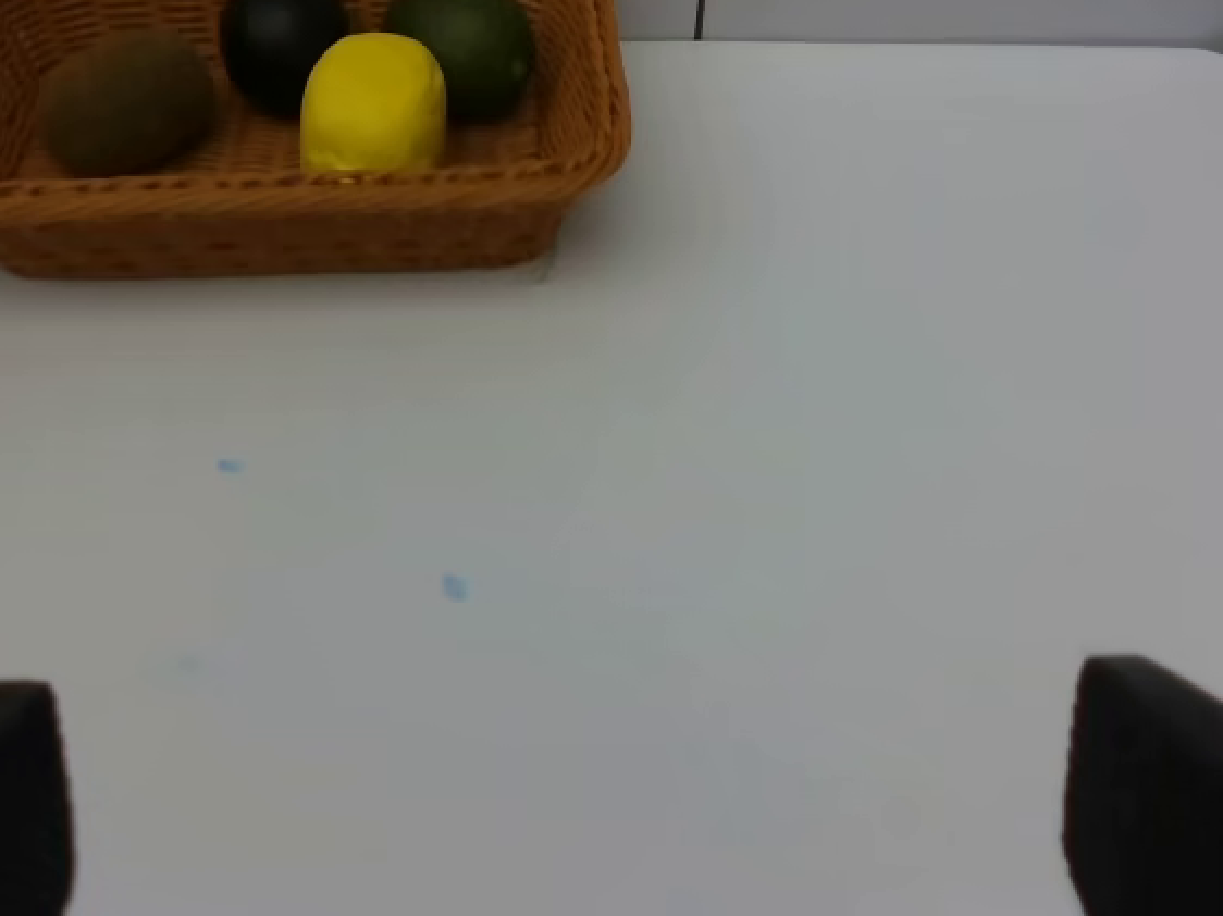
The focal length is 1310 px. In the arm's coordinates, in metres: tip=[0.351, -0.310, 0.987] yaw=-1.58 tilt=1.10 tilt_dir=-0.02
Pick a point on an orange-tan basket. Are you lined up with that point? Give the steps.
Orange-tan basket: pixel (264, 229)
Where the gripper would land if it went straight down: below the image
Offset right in the image ≈ -0.101 m
Offset up in the image ≈ 0.326 m
Image right, in the arm's axes = (cos(yaw), sin(yaw)) = (cos(-1.58), sin(-1.58)) = (-0.009, -1.000)
Image up, in the arm's axes = (-sin(yaw), cos(yaw)) = (1.000, -0.009)
Move = offset right × image right + offset up × image up = -0.101 × (-0.009, -1.000) + 0.326 × (1.000, -0.009) = (0.327, 0.098) m
New position = tip + move = (0.351, -0.310) + (0.327, 0.098) = (0.678, -0.212) m
Length of the move = √(0.327² + 0.098²) = 0.341 m
Lined up (within 0.02 m)? 0.341 ≥ 0.02, so no
